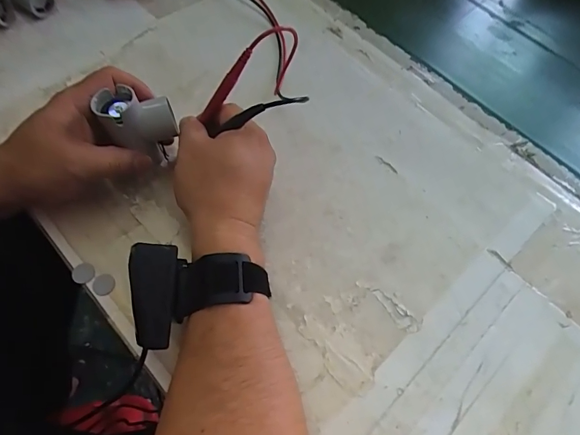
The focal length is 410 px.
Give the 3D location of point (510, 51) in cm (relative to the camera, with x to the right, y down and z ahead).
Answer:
(29.4, -22.2, 54.2)

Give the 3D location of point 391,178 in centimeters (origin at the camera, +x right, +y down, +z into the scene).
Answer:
(10.5, -4.1, 41.9)

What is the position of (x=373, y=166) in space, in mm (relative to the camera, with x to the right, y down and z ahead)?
(86, -52, 421)

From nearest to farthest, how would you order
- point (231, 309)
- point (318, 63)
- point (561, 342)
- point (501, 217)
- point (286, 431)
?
point (286, 431) < point (231, 309) < point (561, 342) < point (501, 217) < point (318, 63)

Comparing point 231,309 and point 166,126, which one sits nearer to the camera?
point 231,309

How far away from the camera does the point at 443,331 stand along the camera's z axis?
1.121ft

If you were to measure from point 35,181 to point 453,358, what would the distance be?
0.361m

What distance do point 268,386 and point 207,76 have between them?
0.313 meters

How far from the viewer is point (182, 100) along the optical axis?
468 mm

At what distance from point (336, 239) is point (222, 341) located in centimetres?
16.1

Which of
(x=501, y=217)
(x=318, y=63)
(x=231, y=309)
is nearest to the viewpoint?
(x=231, y=309)

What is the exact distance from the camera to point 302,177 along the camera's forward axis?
0.396 metres

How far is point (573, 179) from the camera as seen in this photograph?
1.449 ft

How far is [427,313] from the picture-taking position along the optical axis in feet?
1.137

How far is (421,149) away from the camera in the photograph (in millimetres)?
440

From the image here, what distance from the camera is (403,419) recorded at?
1.001 feet

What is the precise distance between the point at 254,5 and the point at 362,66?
0.637 feet

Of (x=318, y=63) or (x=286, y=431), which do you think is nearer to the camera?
(x=286, y=431)

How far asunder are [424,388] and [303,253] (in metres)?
0.146

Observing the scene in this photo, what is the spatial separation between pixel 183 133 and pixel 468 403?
12.32 inches

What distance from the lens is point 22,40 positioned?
475mm

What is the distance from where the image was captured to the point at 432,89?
488mm

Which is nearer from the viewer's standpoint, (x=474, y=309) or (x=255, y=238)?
(x=255, y=238)
